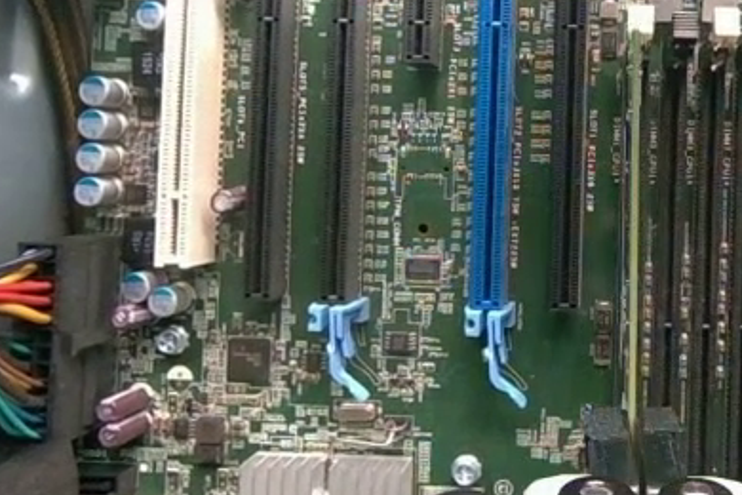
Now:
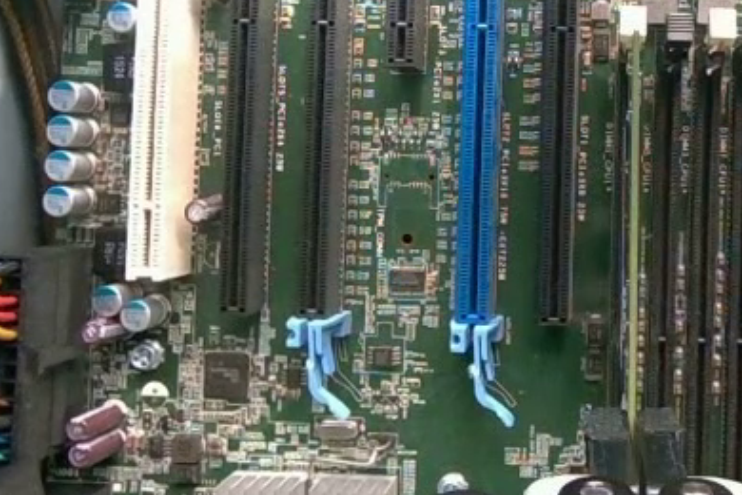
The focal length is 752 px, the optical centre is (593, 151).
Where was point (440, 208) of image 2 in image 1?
[455, 199]
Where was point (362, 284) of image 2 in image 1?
[380, 272]
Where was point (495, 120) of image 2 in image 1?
[508, 115]
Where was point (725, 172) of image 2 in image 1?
[729, 164]
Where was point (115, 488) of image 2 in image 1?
[141, 468]
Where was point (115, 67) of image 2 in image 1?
[142, 63]
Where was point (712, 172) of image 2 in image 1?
[716, 164]
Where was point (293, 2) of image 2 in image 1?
[314, 1]
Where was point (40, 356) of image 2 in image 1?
[73, 340]
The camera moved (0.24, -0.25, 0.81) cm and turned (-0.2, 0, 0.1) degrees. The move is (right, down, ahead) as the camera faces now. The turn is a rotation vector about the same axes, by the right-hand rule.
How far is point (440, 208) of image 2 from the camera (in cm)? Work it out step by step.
Match in image 1: (455, 199)
Lens distortion: small
With the camera's turn undone = (455, 199) rotated by (0.2, 0, -0.1) degrees = (455, 197)
Parallax in x = 455 − 440 = 15 px
Pixels from centre = 455 − 593 = -138 px
Depth = (focal length × move right − pixels from centre × move ahead) / parallax = (752 × 0.24 − (-138) × 0.81) / 15 = (180.48 − (-111.78)) / 15 = 292.26 / 15 = 19.5 cm
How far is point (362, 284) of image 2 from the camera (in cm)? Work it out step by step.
Match in image 1: (380, 272)
Lens distortion: small
With the camera's turn undone = (380, 272) rotated by (0.2, 0, -0.1) degrees = (380, 270)
Parallax in x = 380 − 362 = 18 px
Pixels from centre = 380 − 593 = -213 px
Depth = (focal length × move right − pixels from centre × move ahead) / parallax = (752 × 0.24 − (-213) × 0.81) / 18 = (180.48 − (-172.53)) / 18 = 353.01 / 18 = 19.6 cm
